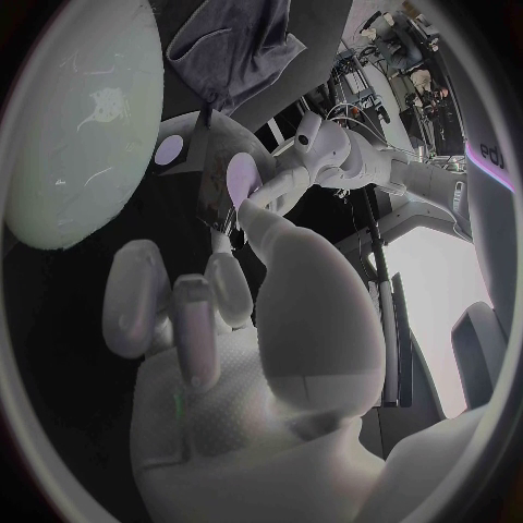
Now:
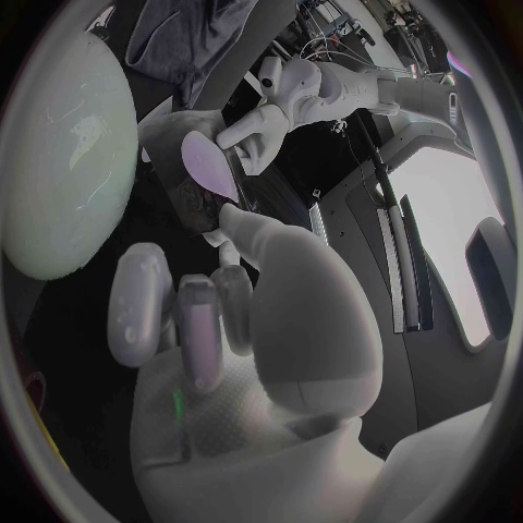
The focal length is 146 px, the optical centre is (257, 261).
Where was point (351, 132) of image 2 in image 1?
[355, 201]
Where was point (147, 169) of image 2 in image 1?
[157, 171]
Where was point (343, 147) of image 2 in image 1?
[344, 213]
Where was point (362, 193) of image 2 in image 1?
[354, 260]
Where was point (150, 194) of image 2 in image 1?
[154, 197]
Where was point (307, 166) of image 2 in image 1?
[307, 222]
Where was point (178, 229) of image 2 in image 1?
[171, 242]
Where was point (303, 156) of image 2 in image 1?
[305, 211]
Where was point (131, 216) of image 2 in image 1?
[130, 209]
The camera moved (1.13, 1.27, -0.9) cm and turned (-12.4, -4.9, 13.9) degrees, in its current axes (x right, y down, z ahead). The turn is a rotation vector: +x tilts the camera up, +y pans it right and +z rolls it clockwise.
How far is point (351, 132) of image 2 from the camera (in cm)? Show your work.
In image 1: (355, 201)
Lens distortion: too large to triangulate
Depth by eye ≈ 182.5 cm
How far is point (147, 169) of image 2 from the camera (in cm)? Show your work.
In image 1: (157, 171)
Lens distortion: too large to triangulate
Depth by eye ≈ 31.0 cm
